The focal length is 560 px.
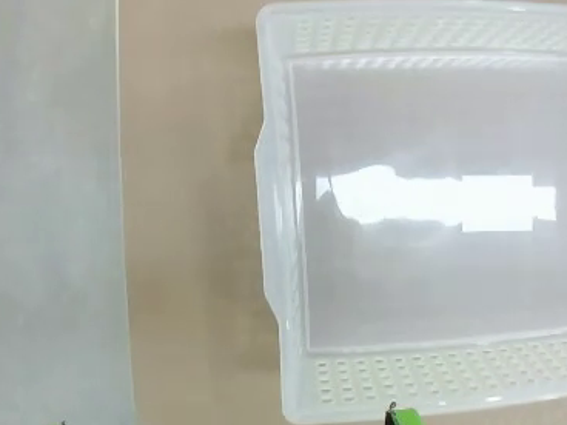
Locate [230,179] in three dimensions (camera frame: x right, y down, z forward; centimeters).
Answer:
(-3.2, -2.1, 34.4)

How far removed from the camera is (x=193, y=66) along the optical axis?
0.34 m

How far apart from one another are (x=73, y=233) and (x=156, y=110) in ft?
3.20

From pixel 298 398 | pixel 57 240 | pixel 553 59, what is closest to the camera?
pixel 298 398

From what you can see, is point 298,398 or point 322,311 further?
point 322,311

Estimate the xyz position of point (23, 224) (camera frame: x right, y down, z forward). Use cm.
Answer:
(-61.1, 2.0, 122.4)

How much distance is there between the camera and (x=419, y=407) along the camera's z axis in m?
0.28

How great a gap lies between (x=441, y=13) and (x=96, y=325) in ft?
3.81

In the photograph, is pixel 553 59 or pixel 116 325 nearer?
pixel 553 59

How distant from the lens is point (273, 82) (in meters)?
0.27

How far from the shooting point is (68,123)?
1205mm

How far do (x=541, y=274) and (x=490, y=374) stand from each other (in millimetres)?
84

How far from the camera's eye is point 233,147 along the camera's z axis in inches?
13.50

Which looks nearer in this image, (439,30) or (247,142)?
(439,30)

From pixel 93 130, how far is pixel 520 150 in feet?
3.45

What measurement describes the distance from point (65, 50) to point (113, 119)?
0.21 m

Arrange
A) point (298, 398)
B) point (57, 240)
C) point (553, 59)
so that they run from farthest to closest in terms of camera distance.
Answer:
point (57, 240)
point (553, 59)
point (298, 398)

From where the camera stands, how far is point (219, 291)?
13.77 inches

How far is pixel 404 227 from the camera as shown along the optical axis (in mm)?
345

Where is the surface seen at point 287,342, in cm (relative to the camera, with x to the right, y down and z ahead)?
(0.3, 6.6, 27.8)

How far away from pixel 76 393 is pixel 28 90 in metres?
0.75

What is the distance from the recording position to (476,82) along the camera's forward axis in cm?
33.8

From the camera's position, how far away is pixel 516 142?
340mm
